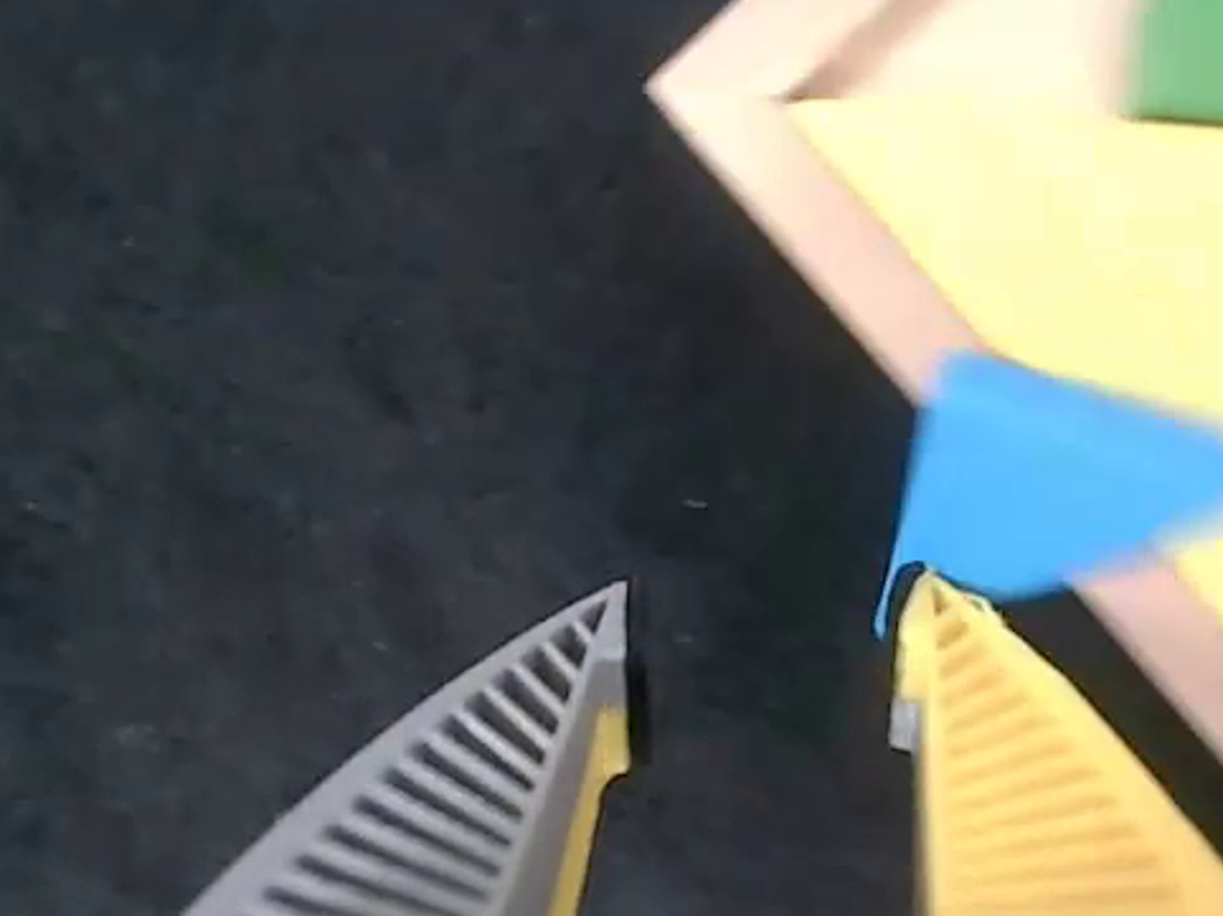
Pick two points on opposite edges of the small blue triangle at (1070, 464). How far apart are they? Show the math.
True span ≈ 2.3 cm
Opposite edges: (1050, 377), (1096, 574)
Apparent span = √((1096 - 1050)² + (574 - 377)²) = 202 px
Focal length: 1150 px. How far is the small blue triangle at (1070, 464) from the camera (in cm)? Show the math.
Distance = focal length · true span / apparent span = 1150 · 2.3 / 202 = 13.1 cm
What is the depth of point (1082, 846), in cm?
9.0
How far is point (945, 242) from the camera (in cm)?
12.5
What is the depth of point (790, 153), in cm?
12.4
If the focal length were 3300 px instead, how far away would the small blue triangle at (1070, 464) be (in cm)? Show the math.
Distance = focal length · true span / apparent span = 3300 · 2.3 / 202 = 37.6 cm
